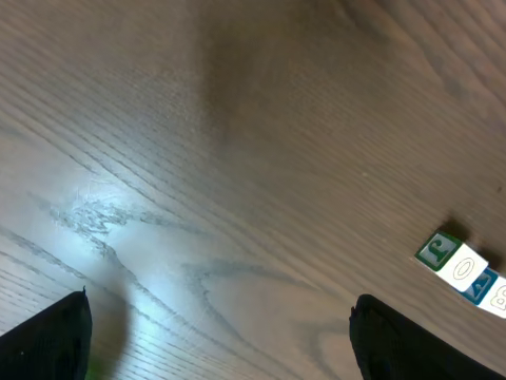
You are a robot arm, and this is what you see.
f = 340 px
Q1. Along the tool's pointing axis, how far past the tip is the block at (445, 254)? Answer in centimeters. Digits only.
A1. 14.1

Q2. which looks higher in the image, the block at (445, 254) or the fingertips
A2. the block at (445, 254)

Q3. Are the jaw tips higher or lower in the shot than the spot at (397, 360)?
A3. higher

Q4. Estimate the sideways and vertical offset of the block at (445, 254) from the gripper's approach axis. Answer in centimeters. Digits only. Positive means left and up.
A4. -17.1, -8.6

